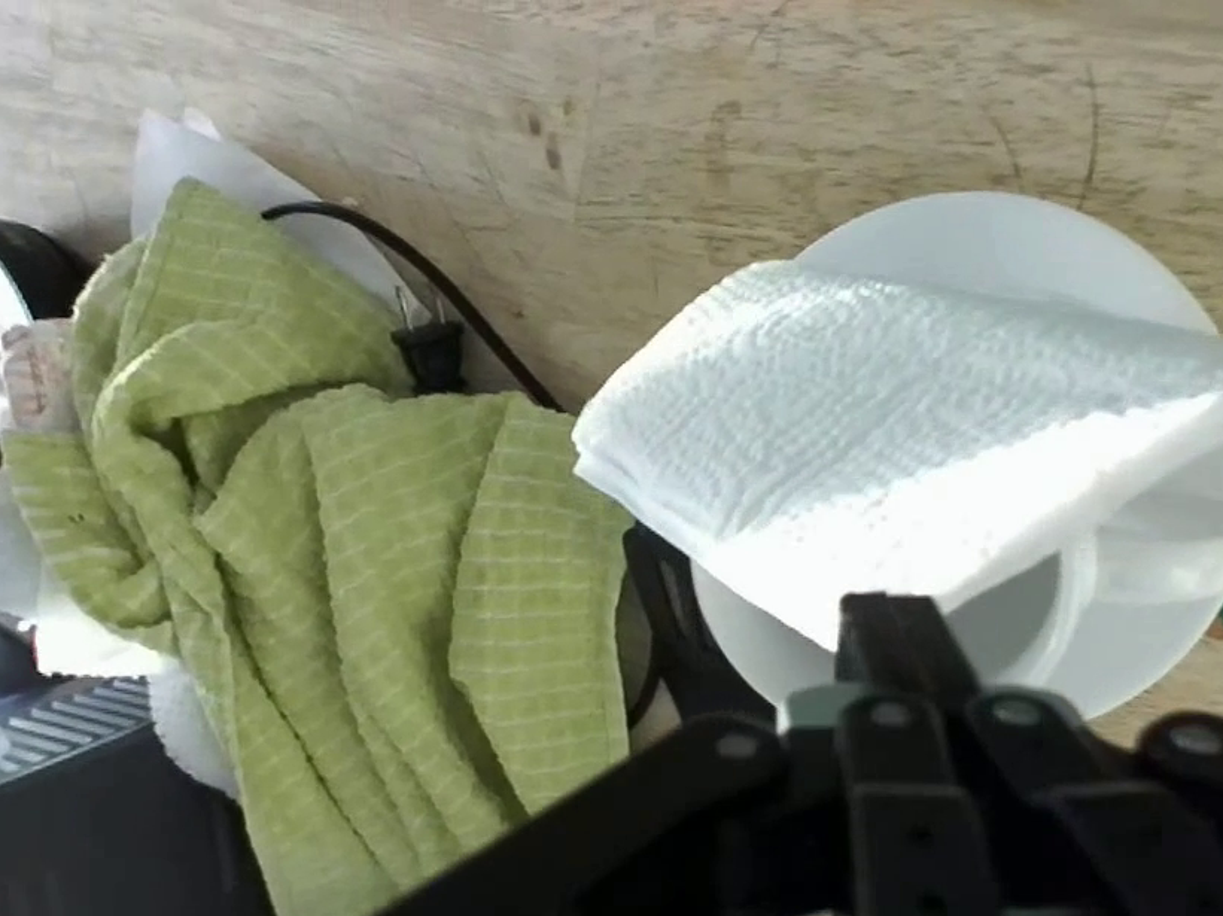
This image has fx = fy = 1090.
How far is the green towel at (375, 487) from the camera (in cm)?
38.1
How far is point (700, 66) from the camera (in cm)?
36.8
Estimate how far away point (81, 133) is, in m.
0.51
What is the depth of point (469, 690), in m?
0.40
